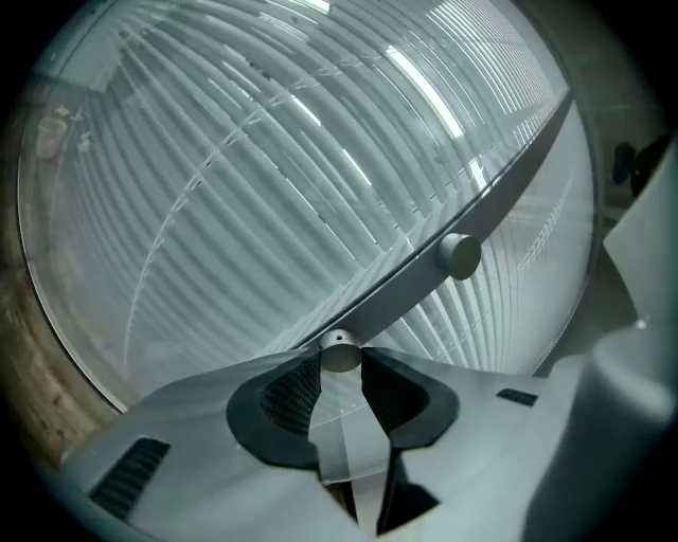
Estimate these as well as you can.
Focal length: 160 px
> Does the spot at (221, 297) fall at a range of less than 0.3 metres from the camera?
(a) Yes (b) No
(a)
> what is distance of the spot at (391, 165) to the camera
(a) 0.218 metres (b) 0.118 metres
(b)
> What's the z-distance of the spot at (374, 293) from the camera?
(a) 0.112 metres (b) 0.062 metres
(a)
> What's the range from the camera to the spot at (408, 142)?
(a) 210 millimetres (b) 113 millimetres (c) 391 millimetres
(b)
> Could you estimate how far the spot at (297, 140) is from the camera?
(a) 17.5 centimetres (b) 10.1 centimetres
(b)
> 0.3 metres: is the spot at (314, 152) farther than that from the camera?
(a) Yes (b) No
(b)
